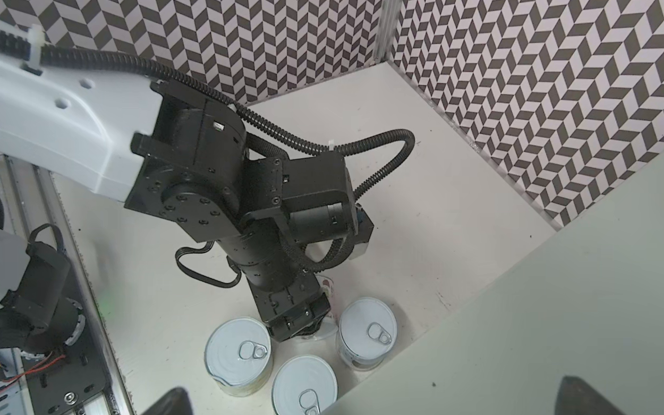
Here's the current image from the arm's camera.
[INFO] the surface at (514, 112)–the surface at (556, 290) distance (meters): 0.54
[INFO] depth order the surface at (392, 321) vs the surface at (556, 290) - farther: surface at (392, 321)
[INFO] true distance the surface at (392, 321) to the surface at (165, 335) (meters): 0.30
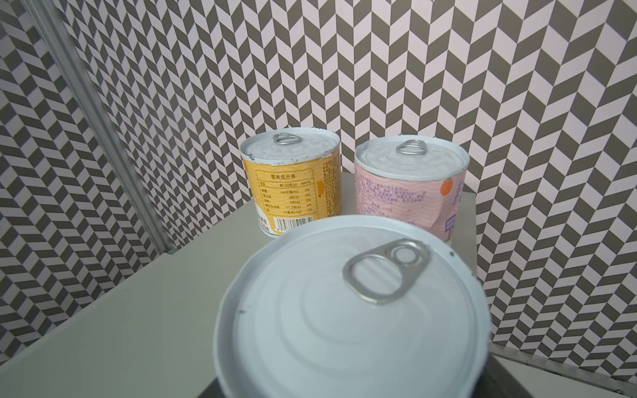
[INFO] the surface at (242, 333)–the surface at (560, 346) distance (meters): 0.63
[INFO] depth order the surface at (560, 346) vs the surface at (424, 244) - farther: surface at (560, 346)
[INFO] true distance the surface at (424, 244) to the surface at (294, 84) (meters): 0.42
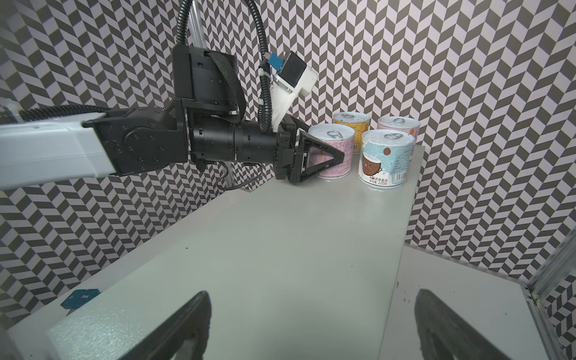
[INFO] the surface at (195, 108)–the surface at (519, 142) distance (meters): 0.64
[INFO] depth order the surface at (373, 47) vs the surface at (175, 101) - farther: surface at (373, 47)
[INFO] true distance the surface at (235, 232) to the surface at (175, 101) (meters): 0.15
